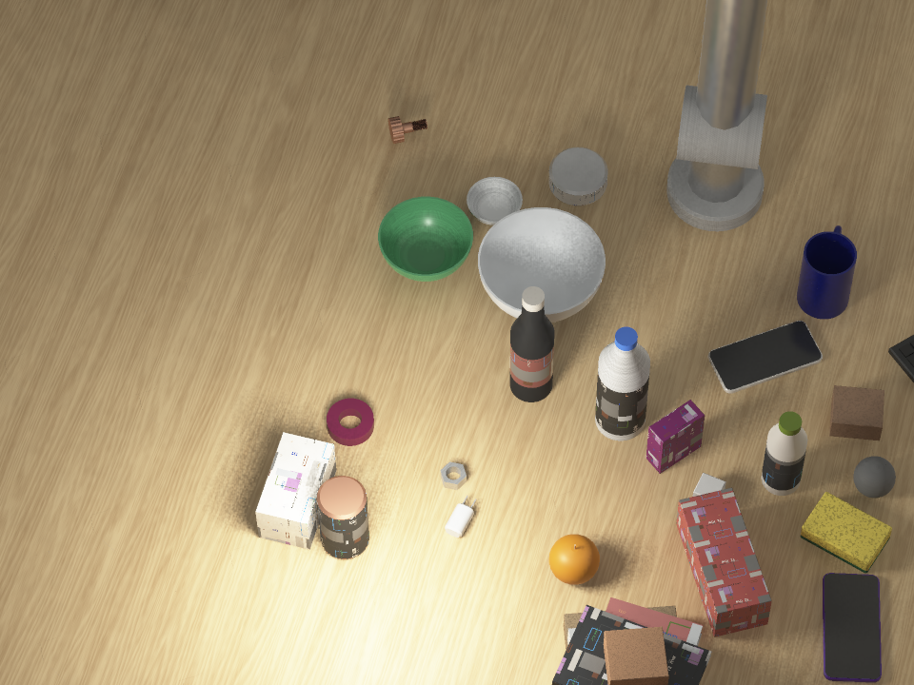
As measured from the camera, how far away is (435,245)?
4422 millimetres

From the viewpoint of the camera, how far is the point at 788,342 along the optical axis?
14.200 ft

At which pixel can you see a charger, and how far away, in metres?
(460, 518), 4.172 metres

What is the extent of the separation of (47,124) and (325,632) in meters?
0.933

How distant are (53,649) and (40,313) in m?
0.528

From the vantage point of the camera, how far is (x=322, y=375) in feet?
14.160

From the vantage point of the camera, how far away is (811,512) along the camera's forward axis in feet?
13.669

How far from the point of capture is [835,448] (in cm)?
424.8

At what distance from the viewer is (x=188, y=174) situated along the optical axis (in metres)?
4.494

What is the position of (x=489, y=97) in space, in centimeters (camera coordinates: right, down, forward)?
(4.9, -36.2, 456.1)

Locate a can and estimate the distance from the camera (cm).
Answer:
(343, 517), 406.3 cm

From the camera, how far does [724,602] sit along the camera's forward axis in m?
4.048

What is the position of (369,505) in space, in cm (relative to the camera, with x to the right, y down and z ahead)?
(-11.9, 22.3, 420.8)

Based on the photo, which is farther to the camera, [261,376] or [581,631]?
[261,376]

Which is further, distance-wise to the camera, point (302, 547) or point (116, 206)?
point (116, 206)

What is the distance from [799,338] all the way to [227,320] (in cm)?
80.6

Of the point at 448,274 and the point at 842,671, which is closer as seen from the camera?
the point at 842,671

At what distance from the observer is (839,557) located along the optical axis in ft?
13.632

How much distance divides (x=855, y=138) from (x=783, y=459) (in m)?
0.619
